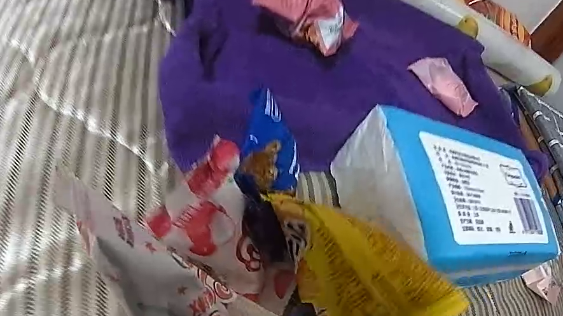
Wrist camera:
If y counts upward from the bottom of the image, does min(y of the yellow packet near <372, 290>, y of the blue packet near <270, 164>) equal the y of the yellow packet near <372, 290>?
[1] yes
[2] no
[1] yes
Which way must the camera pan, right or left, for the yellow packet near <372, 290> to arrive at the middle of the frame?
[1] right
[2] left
[1] right
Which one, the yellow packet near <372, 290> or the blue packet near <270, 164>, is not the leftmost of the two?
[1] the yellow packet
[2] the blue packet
[1] the yellow packet
